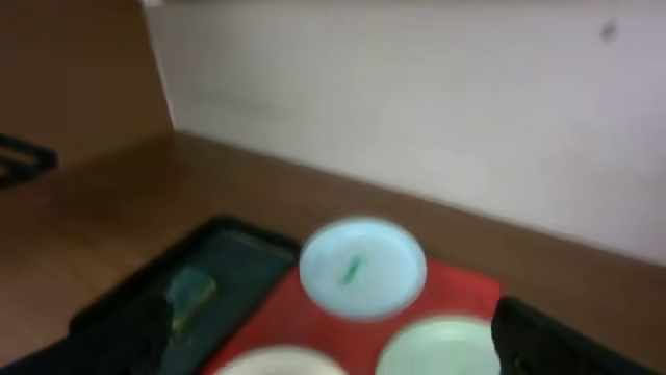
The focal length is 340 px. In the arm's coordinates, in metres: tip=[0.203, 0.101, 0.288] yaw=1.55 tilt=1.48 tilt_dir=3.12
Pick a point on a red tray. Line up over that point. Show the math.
Red tray: at (287, 322)
Spot straight below the gripper: below the picture
Error right in the picture ≈ -0.061 m
Error up in the picture ≈ 0.232 m
Picture right, in the arm's axes = (cos(yaw), sin(yaw)) = (cos(1.55), sin(1.55)) = (0.021, 1.000)
Picture up, in the arm's axes = (-sin(yaw), cos(yaw)) = (-1.000, 0.021)
Move = error right · picture right + error up · picture up = -0.061 · (0.021, 1.000) + 0.232 · (-1.000, 0.021) = (-0.233, -0.056) m
Target = tip + move = (0.203, 0.101) + (-0.233, -0.056) = (-0.030, 0.045) m
Distance to move = √((-0.233)² + (-0.056)²) = 0.240 m
Lined up already (within 0.02 m)? 0.240 ≥ 0.02, so no
